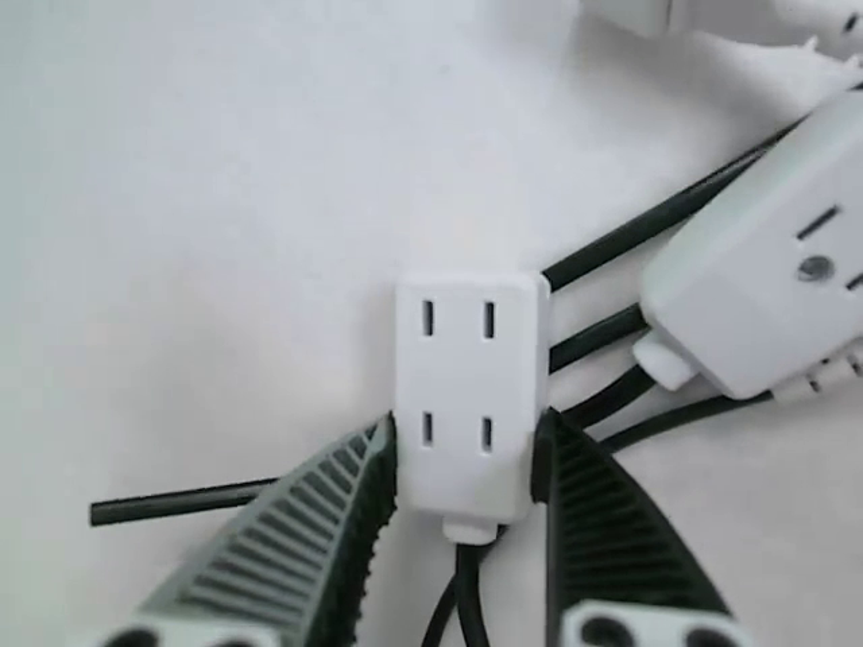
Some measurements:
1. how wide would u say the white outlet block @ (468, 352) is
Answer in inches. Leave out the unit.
1.2
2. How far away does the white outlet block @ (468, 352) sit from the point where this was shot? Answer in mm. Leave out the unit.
121
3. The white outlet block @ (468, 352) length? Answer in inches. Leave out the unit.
2.2
